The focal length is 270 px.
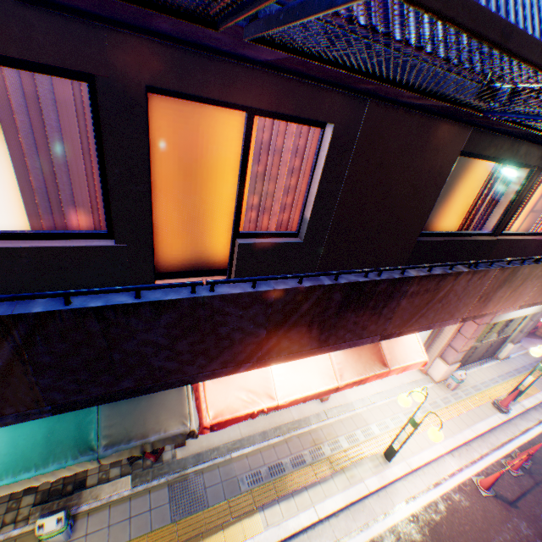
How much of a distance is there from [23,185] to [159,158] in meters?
1.39

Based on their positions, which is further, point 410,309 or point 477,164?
point 477,164

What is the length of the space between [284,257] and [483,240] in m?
5.22

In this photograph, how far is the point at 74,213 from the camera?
3125 millimetres

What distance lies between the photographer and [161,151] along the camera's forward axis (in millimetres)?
3227

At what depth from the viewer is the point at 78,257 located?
307 centimetres

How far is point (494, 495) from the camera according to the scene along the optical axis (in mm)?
6730

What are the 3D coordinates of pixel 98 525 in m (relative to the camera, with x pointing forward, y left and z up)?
(4.89, 3.11, -4.59)

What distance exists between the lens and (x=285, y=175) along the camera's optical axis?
4.02m

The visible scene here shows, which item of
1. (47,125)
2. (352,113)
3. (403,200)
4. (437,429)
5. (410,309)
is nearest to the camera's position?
(47,125)

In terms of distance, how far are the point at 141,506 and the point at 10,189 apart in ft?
19.3

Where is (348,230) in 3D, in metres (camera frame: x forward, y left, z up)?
(4.48, -1.28, 0.67)

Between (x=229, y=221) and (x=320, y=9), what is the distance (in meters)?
3.24

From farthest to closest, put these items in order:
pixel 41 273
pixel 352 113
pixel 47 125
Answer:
pixel 352 113
pixel 41 273
pixel 47 125

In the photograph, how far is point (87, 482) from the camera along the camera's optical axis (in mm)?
5395

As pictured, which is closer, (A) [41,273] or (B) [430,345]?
(A) [41,273]

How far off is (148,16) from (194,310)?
2158 millimetres

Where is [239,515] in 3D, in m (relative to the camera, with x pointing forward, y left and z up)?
(5.36, 0.63, -4.84)

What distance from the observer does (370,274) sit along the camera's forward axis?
131 inches

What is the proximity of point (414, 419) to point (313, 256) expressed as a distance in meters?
4.56

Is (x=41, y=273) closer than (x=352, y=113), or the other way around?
(x=41, y=273)

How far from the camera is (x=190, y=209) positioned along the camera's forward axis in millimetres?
3734

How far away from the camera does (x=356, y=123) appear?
11.6ft
